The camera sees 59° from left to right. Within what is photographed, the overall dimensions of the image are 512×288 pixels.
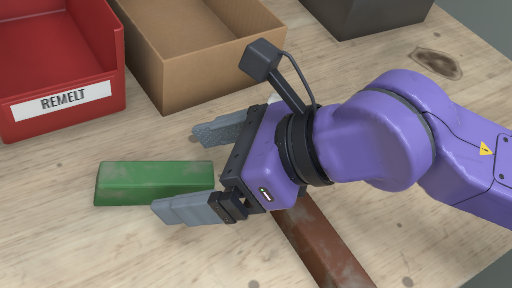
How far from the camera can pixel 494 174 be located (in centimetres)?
32.0

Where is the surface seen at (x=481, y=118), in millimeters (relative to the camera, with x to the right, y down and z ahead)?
(170, -19, 338)

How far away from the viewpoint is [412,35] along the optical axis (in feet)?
2.57

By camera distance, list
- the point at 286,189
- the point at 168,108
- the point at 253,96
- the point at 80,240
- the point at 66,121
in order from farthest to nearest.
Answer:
1. the point at 253,96
2. the point at 168,108
3. the point at 66,121
4. the point at 80,240
5. the point at 286,189

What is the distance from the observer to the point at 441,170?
1.084 feet

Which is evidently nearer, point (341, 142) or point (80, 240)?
point (341, 142)

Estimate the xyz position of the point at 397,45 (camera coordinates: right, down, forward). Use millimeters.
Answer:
(238, -166, 757)

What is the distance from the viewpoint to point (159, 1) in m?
0.72

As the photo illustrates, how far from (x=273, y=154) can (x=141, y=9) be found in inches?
17.62

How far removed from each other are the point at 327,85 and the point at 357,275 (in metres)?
0.31

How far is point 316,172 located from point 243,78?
0.934 ft

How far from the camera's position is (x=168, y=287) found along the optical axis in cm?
42.8

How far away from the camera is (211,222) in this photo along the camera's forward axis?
396mm

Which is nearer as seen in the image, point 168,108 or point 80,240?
point 80,240

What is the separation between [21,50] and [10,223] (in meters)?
0.27

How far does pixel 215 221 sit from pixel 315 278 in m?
0.13

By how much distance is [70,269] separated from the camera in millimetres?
424

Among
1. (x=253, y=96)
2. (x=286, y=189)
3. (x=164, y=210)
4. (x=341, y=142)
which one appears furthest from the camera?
(x=253, y=96)

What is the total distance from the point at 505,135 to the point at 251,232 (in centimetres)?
26.1

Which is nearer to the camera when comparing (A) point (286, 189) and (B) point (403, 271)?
(A) point (286, 189)

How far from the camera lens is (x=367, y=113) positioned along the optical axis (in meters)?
0.31

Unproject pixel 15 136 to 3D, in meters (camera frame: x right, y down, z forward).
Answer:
(-0.267, -0.008, 0.498)

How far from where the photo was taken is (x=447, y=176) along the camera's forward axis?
0.33 m
